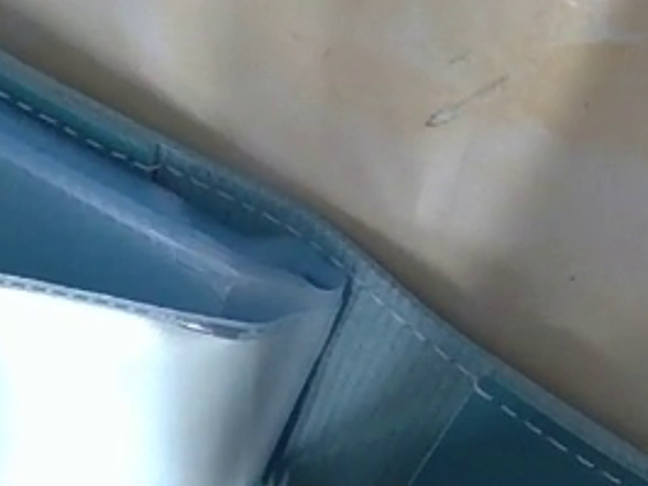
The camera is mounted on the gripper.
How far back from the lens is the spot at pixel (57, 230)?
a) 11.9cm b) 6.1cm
a
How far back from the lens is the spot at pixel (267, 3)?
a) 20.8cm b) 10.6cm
b
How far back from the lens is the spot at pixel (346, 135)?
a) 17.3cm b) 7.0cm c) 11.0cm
c
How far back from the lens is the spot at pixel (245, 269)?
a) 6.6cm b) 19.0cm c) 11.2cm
c
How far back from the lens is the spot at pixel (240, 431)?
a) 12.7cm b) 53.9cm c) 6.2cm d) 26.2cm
a
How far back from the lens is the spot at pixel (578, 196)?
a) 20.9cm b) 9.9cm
b
